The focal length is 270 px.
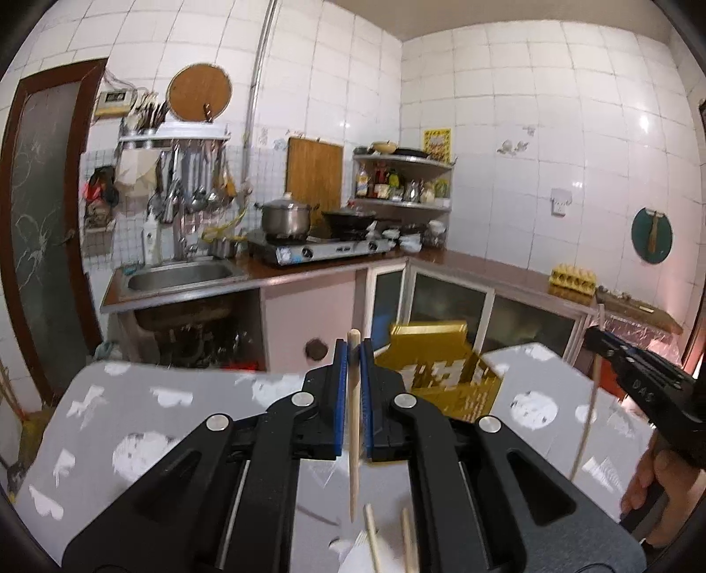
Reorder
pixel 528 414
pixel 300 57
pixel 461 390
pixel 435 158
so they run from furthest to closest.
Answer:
1. pixel 435 158
2. pixel 300 57
3. pixel 528 414
4. pixel 461 390

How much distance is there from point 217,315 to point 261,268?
0.932 ft

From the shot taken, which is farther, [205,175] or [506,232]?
[506,232]

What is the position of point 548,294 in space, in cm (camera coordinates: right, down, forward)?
(90.9, 6.4, 103.4)

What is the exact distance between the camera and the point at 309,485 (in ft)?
0.816

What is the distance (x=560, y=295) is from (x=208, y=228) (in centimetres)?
179.4

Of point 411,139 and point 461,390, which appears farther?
point 411,139

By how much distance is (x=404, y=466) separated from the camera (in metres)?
0.287

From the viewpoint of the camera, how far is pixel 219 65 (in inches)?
40.16

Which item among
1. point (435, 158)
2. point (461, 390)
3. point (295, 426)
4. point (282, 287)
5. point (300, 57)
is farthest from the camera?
point (435, 158)

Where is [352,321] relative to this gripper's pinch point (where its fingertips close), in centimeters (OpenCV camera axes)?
(-0.4, 19.1, 137.8)

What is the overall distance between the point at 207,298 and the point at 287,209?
540 mm

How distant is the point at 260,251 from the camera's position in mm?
1214

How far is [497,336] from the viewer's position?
1.280 meters

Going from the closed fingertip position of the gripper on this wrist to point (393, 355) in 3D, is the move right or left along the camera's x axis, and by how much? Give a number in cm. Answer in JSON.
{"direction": "right", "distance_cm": 5.0}

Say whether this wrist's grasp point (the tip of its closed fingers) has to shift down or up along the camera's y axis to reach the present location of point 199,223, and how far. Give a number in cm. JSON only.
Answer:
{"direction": "up", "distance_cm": 33.2}

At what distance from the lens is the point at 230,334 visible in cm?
129.1

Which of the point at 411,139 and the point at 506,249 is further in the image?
the point at 411,139

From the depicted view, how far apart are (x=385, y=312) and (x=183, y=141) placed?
4.816 feet

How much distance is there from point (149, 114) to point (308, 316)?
128.3 centimetres

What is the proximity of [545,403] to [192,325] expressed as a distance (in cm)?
111.0

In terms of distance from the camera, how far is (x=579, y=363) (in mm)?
976

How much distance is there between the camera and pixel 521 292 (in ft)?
3.666

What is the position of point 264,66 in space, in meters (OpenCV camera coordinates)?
(-0.534, -1.288, 1.194)

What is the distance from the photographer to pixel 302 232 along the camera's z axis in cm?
128.0

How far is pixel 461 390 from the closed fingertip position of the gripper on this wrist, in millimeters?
201

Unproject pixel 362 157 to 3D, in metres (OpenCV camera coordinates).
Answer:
(0.064, -0.879, 1.808)
